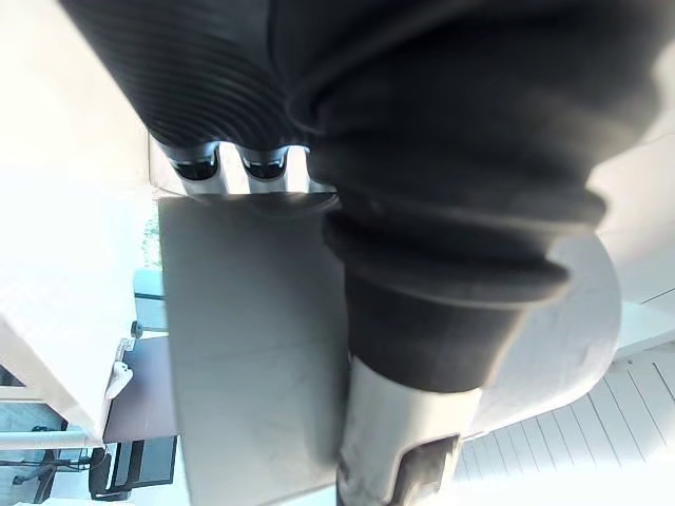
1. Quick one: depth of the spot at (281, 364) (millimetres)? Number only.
81
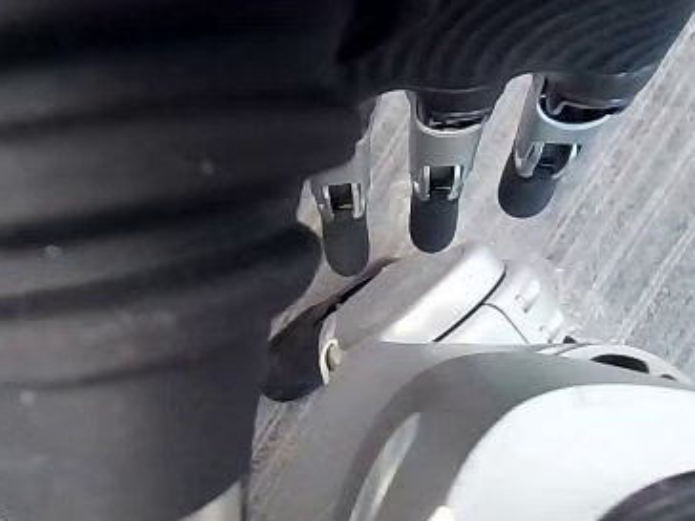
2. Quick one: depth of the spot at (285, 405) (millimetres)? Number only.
588
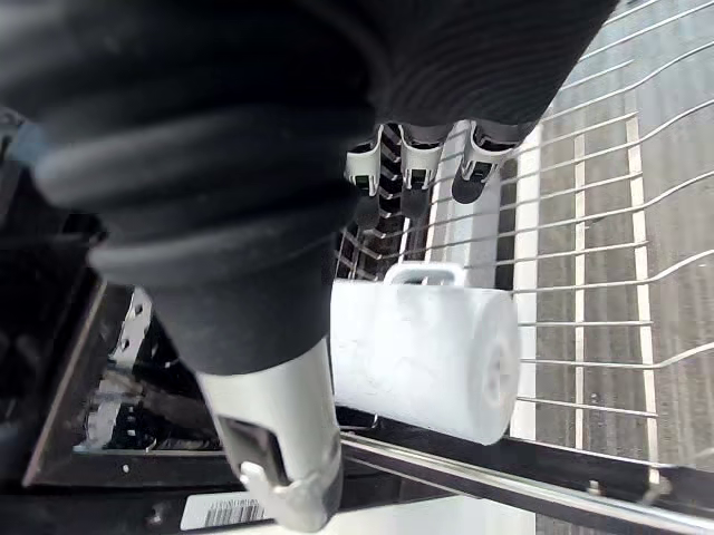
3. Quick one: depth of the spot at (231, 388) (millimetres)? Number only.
66
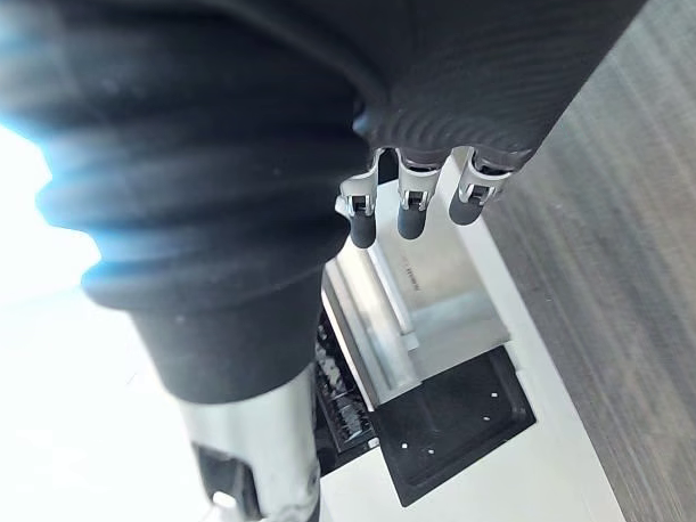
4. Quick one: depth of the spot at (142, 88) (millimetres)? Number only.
45
